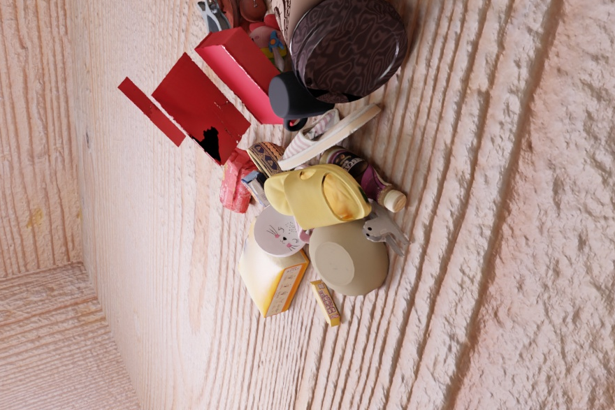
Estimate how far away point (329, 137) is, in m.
1.071
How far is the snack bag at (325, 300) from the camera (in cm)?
125.5
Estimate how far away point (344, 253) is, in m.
1.075
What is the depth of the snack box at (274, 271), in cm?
139.5
